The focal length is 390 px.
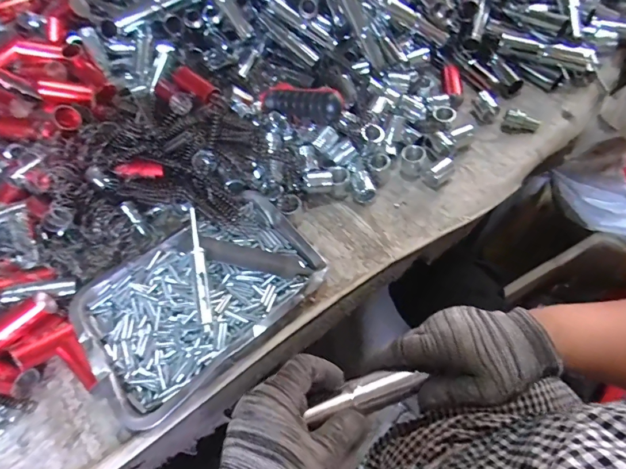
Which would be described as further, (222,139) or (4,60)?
(4,60)

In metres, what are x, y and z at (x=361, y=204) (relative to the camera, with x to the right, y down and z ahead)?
(0.064, -0.039, 0.507)

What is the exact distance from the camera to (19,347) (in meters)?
0.402

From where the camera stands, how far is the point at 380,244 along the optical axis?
18.98 inches

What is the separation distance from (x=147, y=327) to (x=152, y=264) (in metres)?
0.072

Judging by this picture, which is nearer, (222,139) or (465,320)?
(465,320)

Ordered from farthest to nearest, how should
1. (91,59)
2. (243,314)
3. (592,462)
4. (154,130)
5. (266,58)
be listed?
(266,58) > (91,59) > (154,130) > (243,314) > (592,462)

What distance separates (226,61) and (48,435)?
1.769 feet

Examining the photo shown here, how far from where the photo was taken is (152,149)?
1.593ft

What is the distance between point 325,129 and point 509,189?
0.848ft

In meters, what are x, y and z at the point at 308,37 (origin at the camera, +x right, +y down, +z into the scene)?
(-0.007, -0.317, 0.622)

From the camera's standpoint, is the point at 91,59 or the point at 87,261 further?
the point at 91,59

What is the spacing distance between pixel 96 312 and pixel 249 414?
0.274 meters

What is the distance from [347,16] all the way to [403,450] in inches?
23.70

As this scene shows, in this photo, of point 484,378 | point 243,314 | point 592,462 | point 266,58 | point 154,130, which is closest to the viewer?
point 592,462

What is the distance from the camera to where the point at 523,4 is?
0.608 metres

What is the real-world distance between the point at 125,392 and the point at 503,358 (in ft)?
1.166

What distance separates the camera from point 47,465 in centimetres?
38.3

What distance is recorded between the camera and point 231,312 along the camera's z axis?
0.427m

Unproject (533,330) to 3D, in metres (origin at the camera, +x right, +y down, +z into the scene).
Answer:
(0.174, 0.076, 0.306)

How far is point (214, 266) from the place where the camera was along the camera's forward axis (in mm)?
455

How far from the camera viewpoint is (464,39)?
63.0 centimetres

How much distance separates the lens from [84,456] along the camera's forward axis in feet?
1.260
